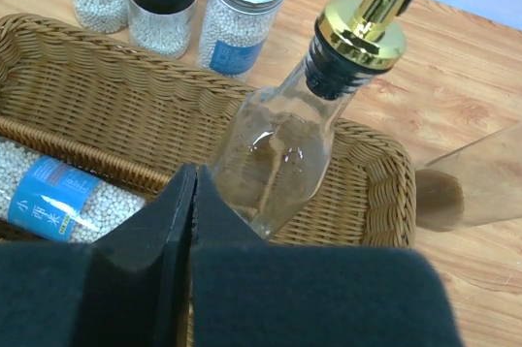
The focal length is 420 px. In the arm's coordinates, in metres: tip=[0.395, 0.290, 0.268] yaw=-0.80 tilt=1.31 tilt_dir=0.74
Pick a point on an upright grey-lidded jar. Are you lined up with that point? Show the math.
Upright grey-lidded jar: pixel (244, 3)
Going straight down, the gripper lands at: (170, 260)
Gap right in the image ≈ 0.041 m
Gap up in the image ≈ 0.161 m
Image right, in the arm's axes = (cos(yaw), sin(yaw)) = (cos(-0.80), sin(-0.80)) = (0.697, -0.717)
Image up, in the arm's axes = (-sin(yaw), cos(yaw)) = (0.717, 0.697)
Move = gap right · image right + gap up · image up = 0.041 · (0.697, -0.717) + 0.161 · (0.717, 0.697) = (0.144, 0.083) m
Goal = tip + move = (0.395, 0.290) + (0.144, 0.083) = (0.539, 0.373) m
Distance to move = √(0.144² + 0.083²) = 0.166 m
Lined up (within 0.02 m)? 0.166 ≥ 0.02, so no
